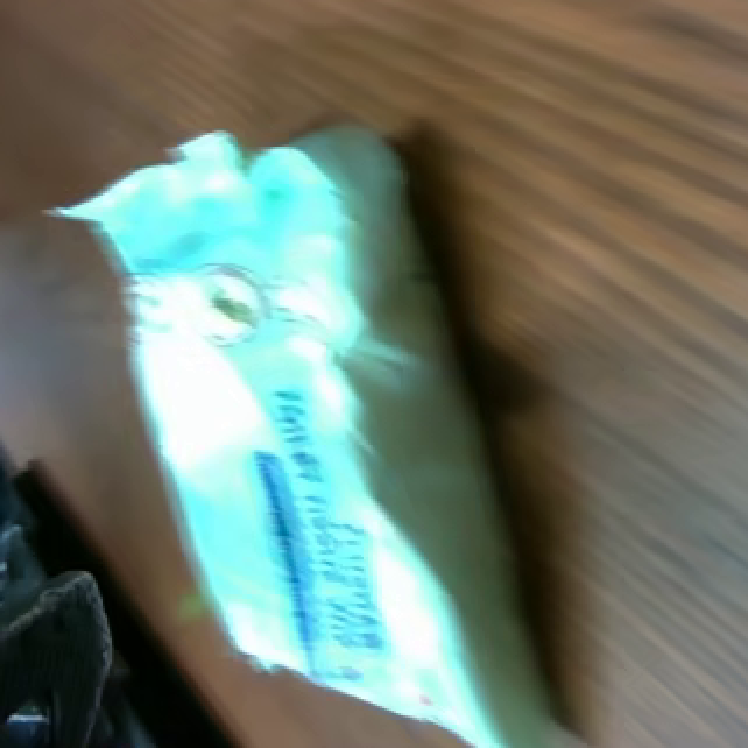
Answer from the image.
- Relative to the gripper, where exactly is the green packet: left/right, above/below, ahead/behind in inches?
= left by 1.0, then up by 0.4, then forward by 1.3
